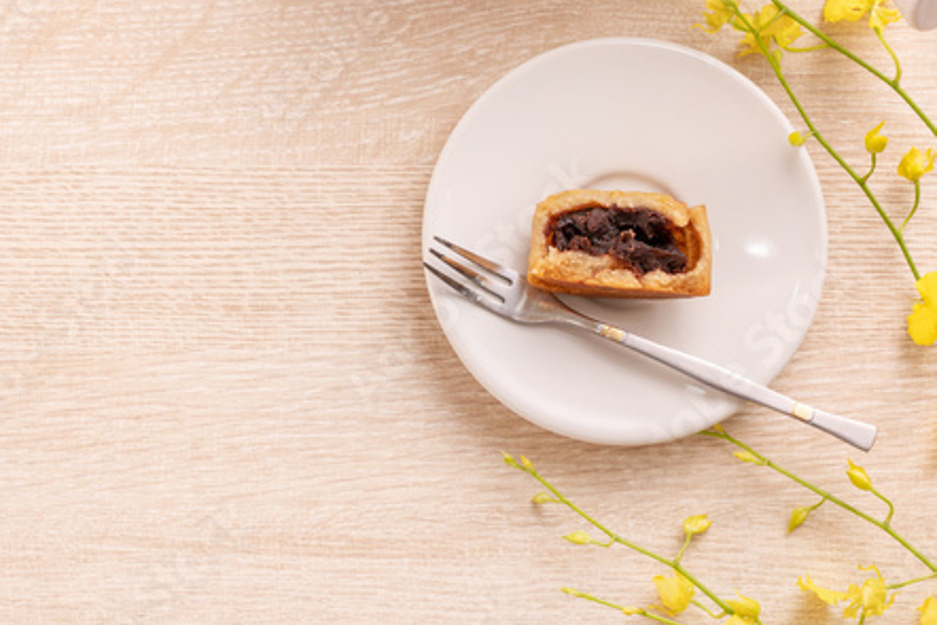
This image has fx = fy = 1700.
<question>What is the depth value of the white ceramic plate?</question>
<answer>Approximately 19.9 in.</answer>
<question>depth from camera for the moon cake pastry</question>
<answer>Around 19.3 in.</answer>
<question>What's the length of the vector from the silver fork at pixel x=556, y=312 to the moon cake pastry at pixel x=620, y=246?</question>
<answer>1.1 in or so.</answer>
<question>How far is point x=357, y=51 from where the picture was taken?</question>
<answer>Its depth is about 20.2 in.</answer>
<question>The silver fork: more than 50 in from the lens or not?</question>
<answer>Nope.</answer>
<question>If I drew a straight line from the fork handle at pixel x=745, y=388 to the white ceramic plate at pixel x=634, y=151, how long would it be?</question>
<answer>That's roughly 3.0 in.</answer>
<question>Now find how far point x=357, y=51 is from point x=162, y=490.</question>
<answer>It comes to 5.7 in.</answer>
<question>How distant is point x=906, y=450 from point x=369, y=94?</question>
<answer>Close to 7.7 in.</answer>
